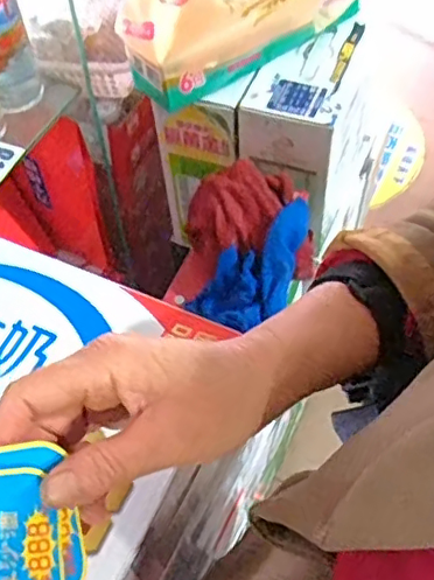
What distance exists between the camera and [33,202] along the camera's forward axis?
40.92 inches

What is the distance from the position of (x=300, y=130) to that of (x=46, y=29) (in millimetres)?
394

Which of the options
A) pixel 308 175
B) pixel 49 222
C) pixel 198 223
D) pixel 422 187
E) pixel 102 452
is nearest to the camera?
pixel 102 452

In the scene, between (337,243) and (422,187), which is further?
(422,187)

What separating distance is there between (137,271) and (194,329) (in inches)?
25.37

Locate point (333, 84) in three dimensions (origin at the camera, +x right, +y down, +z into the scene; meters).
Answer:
(0.138, -0.245, 0.809)

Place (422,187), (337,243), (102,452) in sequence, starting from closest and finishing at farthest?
1. (102,452)
2. (337,243)
3. (422,187)

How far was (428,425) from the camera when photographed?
9.14 inches

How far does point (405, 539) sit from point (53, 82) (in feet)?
2.442

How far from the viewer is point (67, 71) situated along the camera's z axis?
33.70 inches

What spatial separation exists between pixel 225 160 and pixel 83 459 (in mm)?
645

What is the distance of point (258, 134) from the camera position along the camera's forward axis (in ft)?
2.695

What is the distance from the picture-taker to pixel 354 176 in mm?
1051

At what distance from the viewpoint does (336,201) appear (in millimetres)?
1069

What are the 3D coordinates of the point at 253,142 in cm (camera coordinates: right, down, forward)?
(4.5, -18.2, 83.5)

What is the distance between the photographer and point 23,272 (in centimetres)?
47.8

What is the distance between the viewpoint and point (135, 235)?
1053mm

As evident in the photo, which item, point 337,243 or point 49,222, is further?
point 49,222

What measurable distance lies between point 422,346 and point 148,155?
2.424ft

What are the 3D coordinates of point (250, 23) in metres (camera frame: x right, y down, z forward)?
(0.039, -0.314, 0.797)

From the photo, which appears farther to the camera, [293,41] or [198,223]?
[293,41]

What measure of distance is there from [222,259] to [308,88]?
244 millimetres

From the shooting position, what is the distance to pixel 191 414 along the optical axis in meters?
0.283
